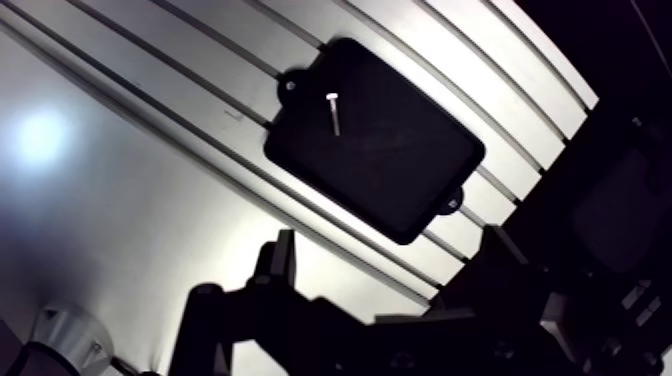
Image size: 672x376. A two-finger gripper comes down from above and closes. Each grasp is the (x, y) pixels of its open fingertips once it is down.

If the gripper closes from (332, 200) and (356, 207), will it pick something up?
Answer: No

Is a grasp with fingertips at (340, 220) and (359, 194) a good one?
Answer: Yes

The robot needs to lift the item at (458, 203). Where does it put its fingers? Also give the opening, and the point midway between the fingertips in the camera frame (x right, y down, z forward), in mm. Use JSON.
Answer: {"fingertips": [[337, 213], [352, 194]], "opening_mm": 28, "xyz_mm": [25, 13, 423]}

